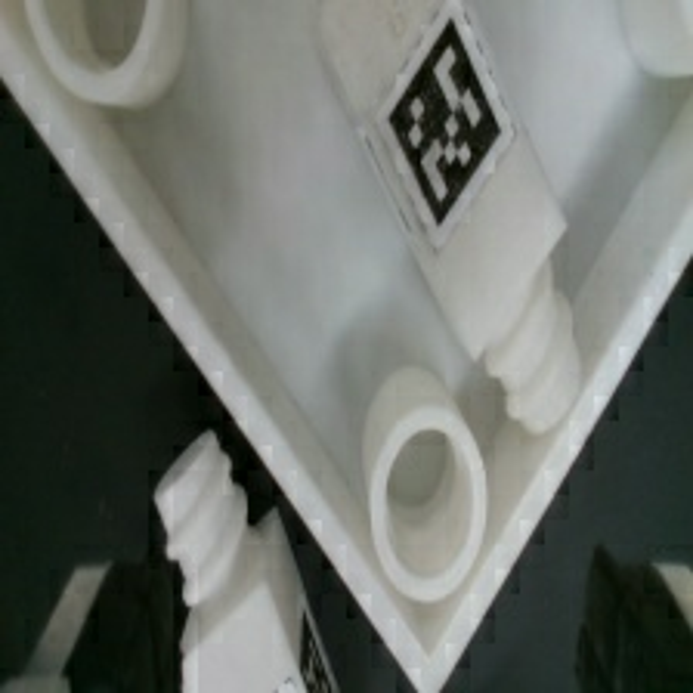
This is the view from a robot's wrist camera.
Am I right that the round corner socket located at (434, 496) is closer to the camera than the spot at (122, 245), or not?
Nope
